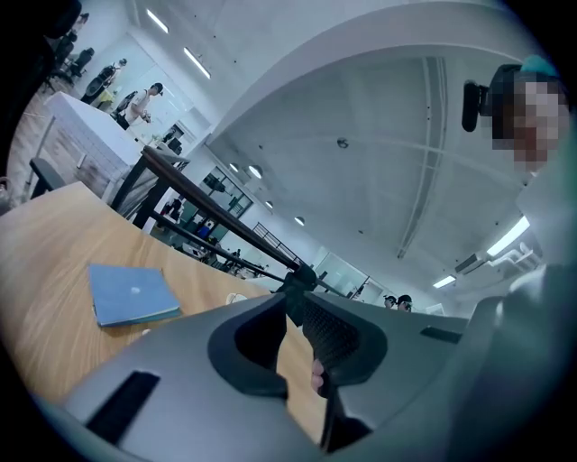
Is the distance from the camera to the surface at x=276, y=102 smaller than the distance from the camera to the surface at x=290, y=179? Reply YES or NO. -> YES
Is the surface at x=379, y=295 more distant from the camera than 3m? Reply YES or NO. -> YES
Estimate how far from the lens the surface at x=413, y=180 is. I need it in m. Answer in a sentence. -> Along the camera's viewing axis, the surface at x=413, y=180 is 2.14m out.
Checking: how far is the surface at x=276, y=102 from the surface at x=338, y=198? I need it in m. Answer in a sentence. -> The surface at x=276, y=102 and the surface at x=338, y=198 sit about 3.12m from each other.
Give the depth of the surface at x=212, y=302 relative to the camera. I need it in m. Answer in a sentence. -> From the viewpoint of this photo, the surface at x=212, y=302 is 0.44m away.
